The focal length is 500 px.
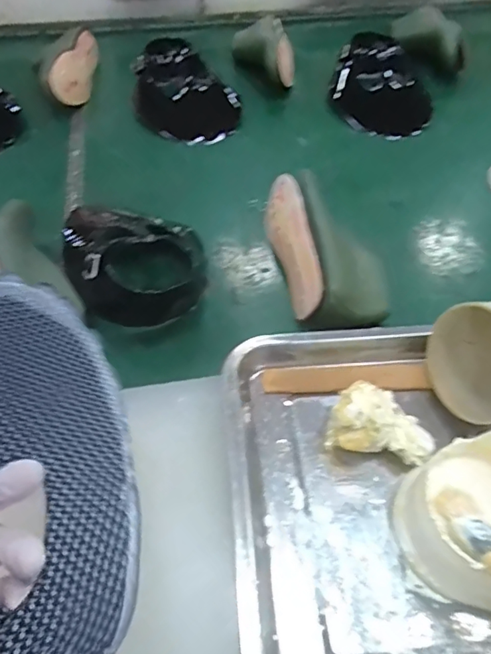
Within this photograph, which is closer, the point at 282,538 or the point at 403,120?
the point at 282,538

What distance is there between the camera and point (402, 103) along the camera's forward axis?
75.7 cm

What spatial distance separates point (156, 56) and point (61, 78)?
0.475 feet

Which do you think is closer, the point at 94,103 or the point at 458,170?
the point at 458,170

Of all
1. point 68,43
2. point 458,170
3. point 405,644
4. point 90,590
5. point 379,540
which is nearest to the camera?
point 90,590

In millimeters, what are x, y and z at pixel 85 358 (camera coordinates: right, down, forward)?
(-97, 19, 303)

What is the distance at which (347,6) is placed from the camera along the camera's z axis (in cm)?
97.3

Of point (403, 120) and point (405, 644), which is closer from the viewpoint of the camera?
point (405, 644)

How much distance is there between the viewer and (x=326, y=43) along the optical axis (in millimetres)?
1016

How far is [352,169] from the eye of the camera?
696 mm

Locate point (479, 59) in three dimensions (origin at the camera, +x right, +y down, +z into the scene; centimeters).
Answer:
(48.8, -55.9, 103.8)

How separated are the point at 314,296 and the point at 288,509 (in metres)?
0.22

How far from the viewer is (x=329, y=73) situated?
81.1cm

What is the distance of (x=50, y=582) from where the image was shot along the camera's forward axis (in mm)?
239

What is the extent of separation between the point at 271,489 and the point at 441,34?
2.618 ft

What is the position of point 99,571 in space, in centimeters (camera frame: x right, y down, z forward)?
(-7.2, 12.0, 24.5)

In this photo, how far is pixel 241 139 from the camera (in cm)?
73.1

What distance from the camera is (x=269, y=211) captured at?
604mm

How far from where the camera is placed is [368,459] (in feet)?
1.27

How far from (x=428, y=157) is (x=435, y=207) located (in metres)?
0.11

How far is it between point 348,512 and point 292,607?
0.242ft

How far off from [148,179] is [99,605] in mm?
564

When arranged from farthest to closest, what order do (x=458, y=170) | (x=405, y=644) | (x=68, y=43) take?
1. (x=68, y=43)
2. (x=458, y=170)
3. (x=405, y=644)
